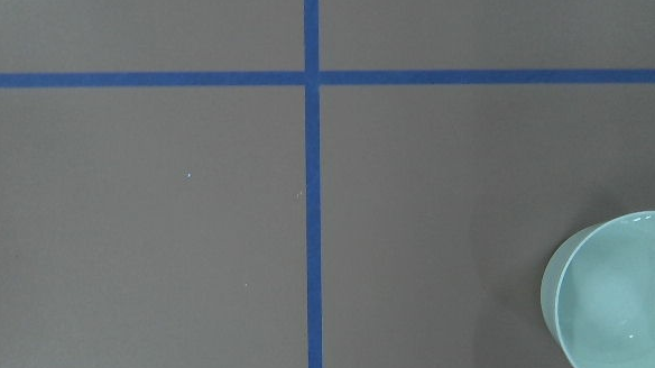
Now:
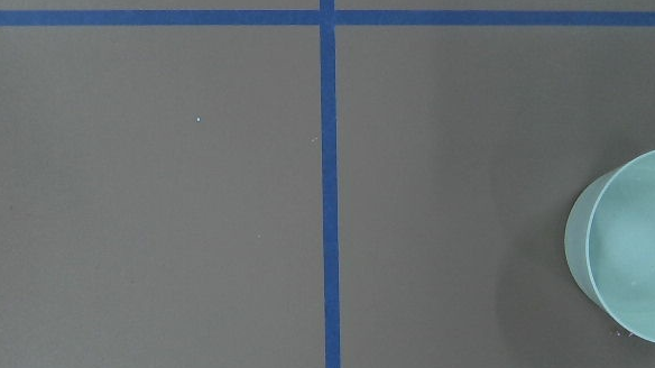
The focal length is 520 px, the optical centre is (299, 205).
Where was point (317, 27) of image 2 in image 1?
[302, 87]
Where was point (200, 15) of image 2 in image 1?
[190, 76]
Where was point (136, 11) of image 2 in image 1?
[130, 73]
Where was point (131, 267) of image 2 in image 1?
[127, 314]
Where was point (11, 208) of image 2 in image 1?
[17, 257]
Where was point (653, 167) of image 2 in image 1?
[631, 223]
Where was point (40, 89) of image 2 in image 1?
[42, 147]
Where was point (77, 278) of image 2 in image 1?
[78, 323]
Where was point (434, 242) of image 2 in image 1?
[413, 293]
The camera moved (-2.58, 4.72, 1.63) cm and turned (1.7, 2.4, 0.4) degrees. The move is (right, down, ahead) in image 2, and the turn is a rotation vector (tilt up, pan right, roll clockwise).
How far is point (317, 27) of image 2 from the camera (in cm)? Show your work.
Same point in image 1: (302, 87)
Lens distortion: small
Corrected for the turn = (302, 87) rotated by (-1.7, -2.4, -0.4) degrees = (279, 103)
Shift in y = 103 - 27 = 76 px
Pixels from centre = 103 - 205 = -102 px
Depth = (focal length * move down - pixels from centre * move ahead) / shift = (520 * 4.72 - (-102) * 1.63) / 76 = (2454.4 - (-166.26)) / 76 = 2620.66 / 76 = 34.5 cm
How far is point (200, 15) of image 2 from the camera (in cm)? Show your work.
Same point in image 1: (190, 76)
Lens distortion: small
Corrected for the turn = (190, 76) rotated by (-1.7, -2.4, -0.4) degrees = (167, 92)
Shift in y = 92 - 15 = 77 px
Pixels from centre = 92 - 205 = -113 px
Depth = (focal length * move down - pixels from centre * move ahead) / shift = (520 * 4.72 - (-113) * 1.63) / 77 = (2454.4 - (-184.19)) / 77 = 2638.59 / 77 = 34.3 cm
